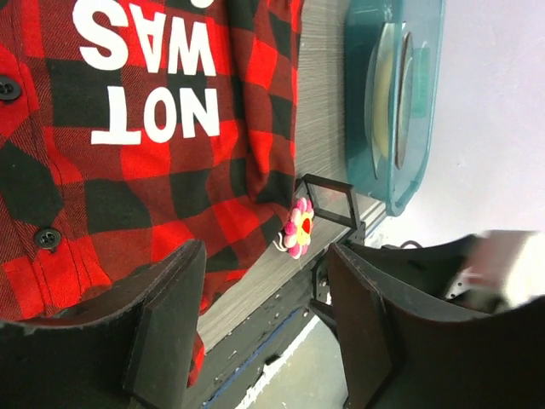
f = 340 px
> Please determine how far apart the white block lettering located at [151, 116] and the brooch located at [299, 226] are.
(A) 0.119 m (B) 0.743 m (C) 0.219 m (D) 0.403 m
(C)
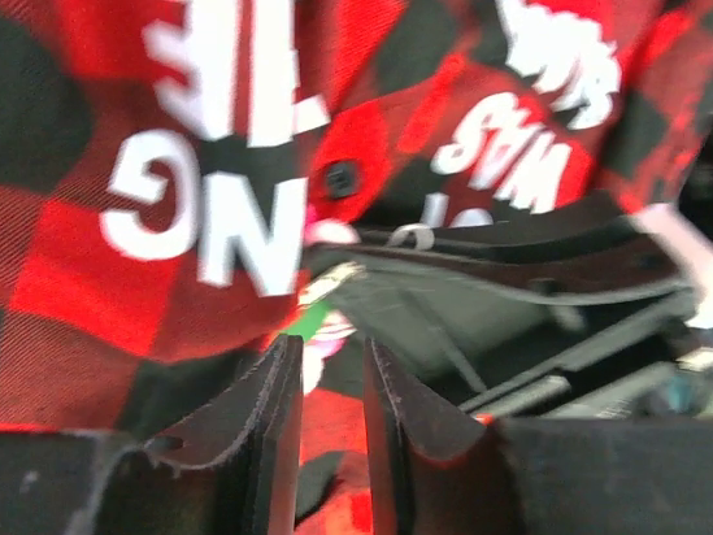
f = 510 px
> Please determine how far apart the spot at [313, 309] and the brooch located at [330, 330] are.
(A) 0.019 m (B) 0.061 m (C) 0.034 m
(A)
